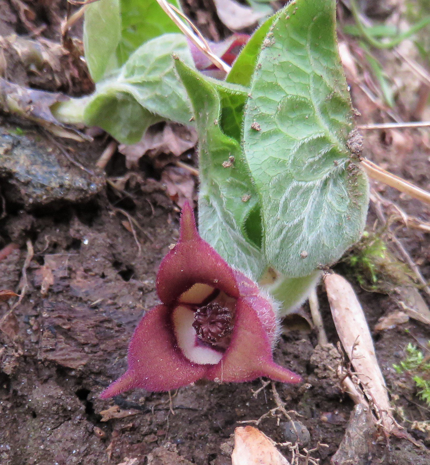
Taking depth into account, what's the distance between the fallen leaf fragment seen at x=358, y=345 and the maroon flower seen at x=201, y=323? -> About 3.6 centimetres.
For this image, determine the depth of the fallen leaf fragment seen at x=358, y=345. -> Somewhere near 13.9 centimetres.
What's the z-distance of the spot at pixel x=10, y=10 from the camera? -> The spot at pixel x=10, y=10 sits about 17.3 centimetres away.
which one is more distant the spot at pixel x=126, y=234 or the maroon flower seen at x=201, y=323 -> The spot at pixel x=126, y=234 is the more distant one.
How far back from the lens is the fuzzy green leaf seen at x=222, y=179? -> Estimated at 13.2 centimetres.
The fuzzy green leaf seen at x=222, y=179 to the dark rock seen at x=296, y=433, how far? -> Around 5.3 centimetres, point to point.
